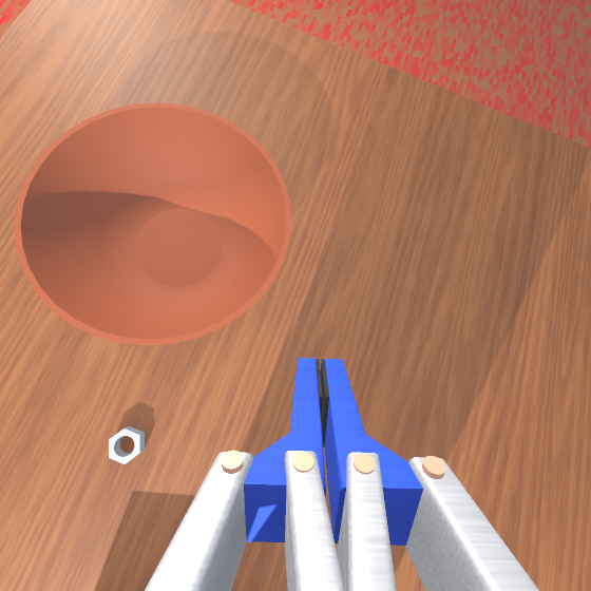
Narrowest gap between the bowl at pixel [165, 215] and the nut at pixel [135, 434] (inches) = 2.1
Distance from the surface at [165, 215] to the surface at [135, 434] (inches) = 5.3
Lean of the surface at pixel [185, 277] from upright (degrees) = 90
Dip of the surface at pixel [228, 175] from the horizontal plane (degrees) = 54
